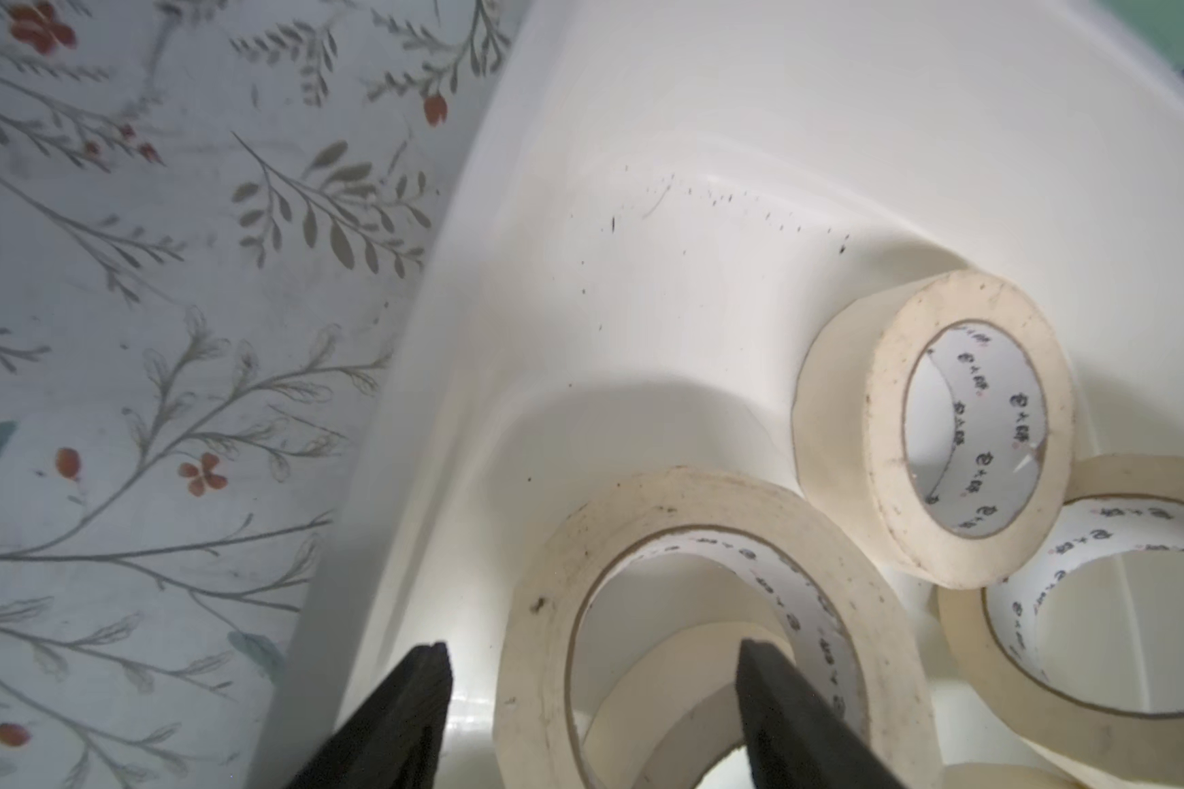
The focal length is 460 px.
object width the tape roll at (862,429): 12.0 centimeters
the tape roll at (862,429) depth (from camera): 16.5 centimeters
